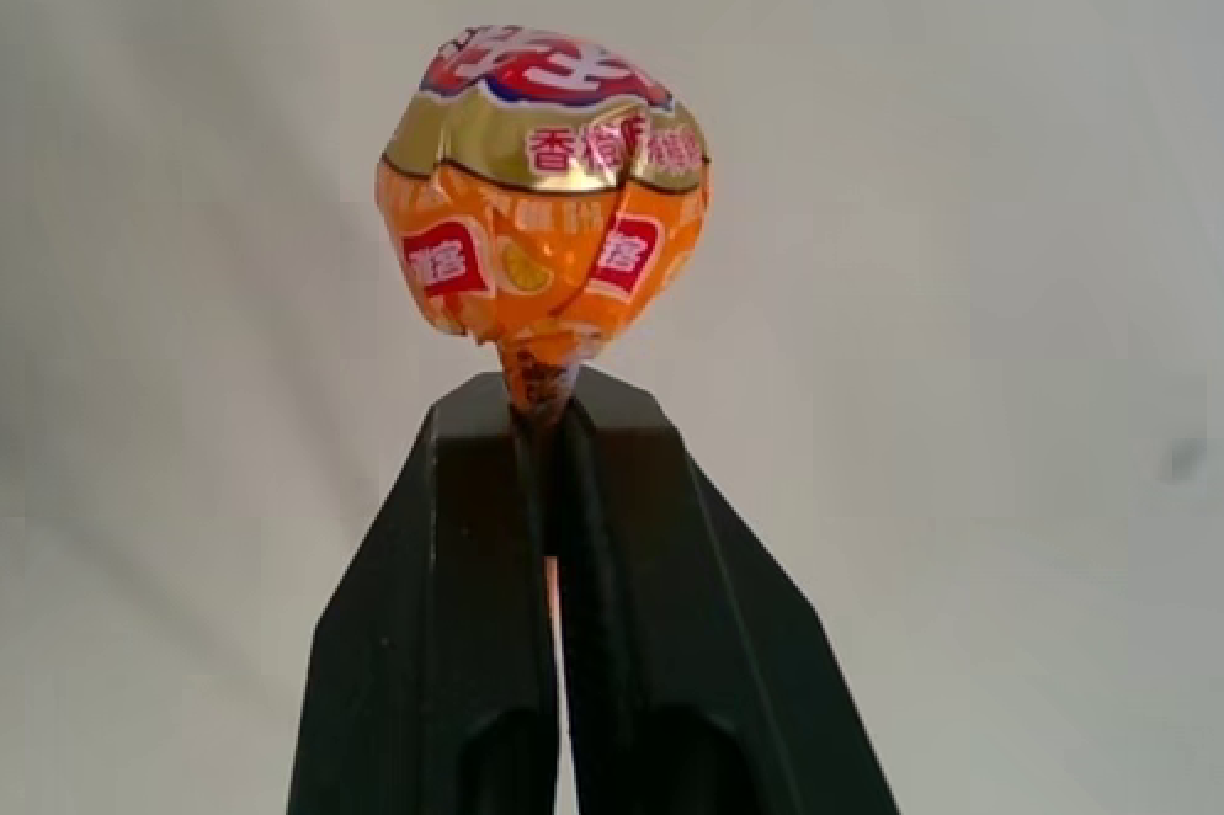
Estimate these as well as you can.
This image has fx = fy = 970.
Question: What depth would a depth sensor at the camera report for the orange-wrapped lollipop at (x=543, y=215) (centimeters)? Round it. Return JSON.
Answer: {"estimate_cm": 8}

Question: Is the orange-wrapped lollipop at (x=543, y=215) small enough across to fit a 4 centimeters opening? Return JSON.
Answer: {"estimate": true}

